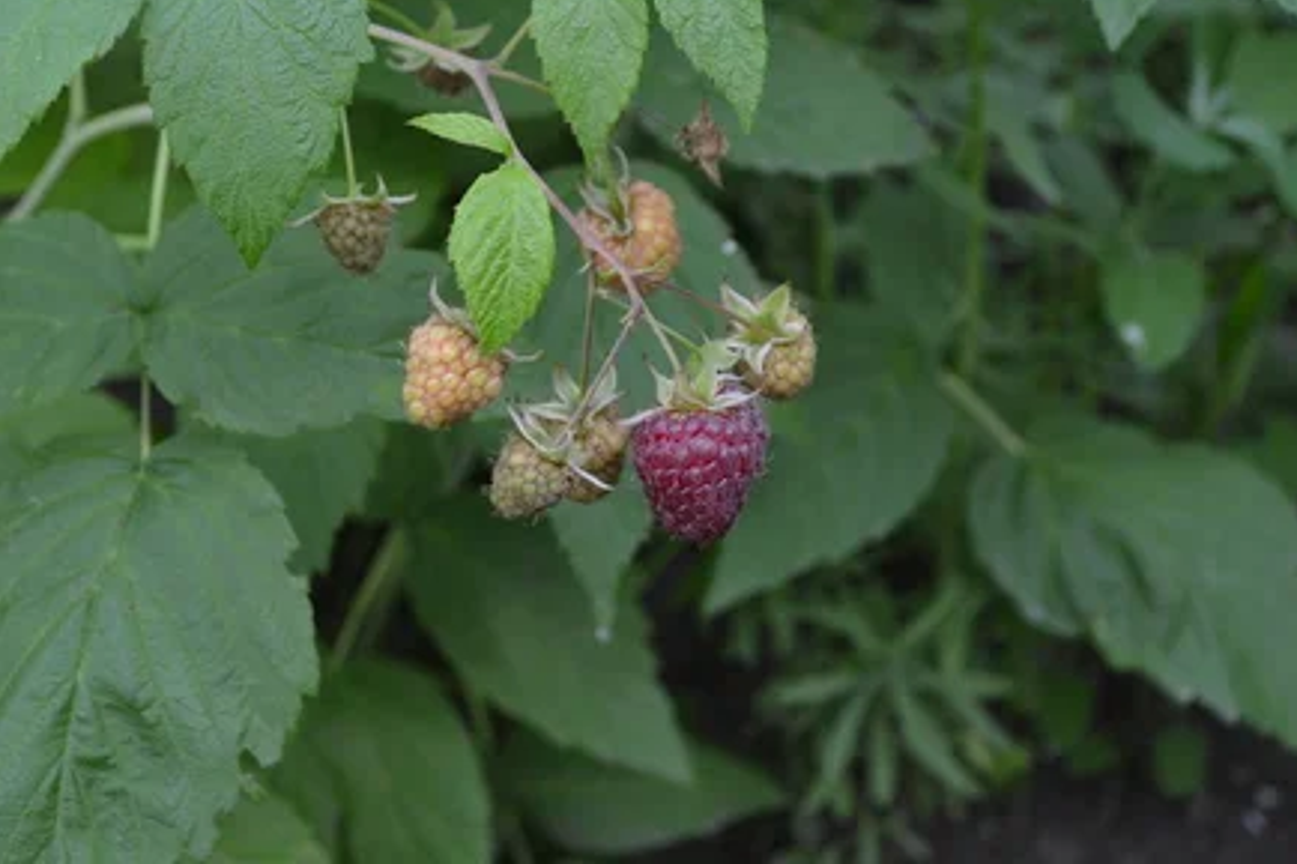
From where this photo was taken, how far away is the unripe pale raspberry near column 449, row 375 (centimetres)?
40.7
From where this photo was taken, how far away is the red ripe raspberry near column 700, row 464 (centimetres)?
40.6
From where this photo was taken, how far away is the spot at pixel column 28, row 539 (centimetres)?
46.0
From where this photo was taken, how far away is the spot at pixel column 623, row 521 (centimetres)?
52.9
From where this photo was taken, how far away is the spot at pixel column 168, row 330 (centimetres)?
48.2
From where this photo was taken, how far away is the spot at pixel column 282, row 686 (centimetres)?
44.9
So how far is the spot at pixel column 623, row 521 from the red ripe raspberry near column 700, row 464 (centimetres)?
12.5
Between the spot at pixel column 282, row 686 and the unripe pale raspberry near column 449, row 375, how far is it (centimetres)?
7.4
